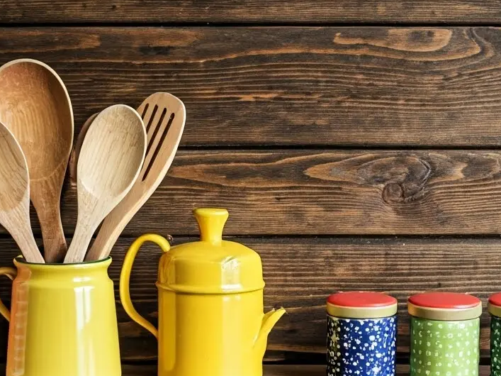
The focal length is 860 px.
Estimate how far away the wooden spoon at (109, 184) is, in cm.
98.9
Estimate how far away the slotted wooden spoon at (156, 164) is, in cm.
102.1
